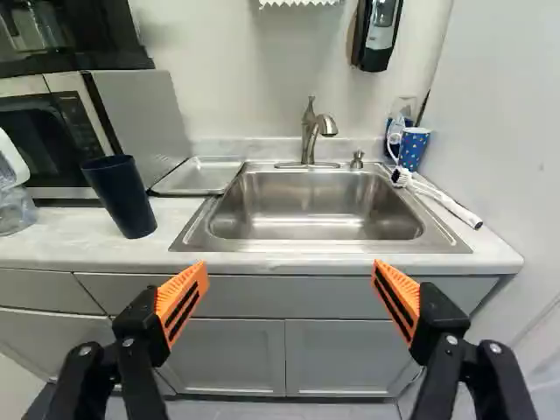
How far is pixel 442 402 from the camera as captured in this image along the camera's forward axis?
7.8cm

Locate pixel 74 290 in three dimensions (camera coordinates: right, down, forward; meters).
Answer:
(-0.493, 0.163, 0.465)

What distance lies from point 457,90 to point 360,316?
68.9cm

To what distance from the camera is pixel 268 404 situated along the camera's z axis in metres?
0.843

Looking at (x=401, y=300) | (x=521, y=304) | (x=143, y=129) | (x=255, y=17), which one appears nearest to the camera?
(x=401, y=300)

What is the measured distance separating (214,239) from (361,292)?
344 millimetres

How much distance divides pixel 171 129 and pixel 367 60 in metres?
0.684

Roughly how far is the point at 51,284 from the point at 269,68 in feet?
2.899

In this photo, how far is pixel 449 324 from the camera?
0.347 feet

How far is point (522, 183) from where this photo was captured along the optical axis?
410mm

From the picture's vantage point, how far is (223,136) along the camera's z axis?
0.863 meters

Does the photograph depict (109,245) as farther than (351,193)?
No

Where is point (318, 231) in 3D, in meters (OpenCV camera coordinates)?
(0.117, 0.049, 0.814)

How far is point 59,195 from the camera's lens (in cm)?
54.9

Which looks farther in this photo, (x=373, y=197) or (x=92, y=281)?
(x=373, y=197)

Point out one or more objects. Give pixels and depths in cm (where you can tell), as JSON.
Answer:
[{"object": "sink basin", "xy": [317, 210], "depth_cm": 85.6}, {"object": "shallow metal tray", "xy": [197, 177], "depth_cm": 74.6}, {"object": "blue patterned cup", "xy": [414, 149], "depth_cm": 71.5}, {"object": "dark blue cup", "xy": [121, 197], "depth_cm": 41.0}, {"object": "white cable", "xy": [392, 147]}]

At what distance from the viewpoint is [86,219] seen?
526mm

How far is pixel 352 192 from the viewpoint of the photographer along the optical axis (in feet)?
2.674
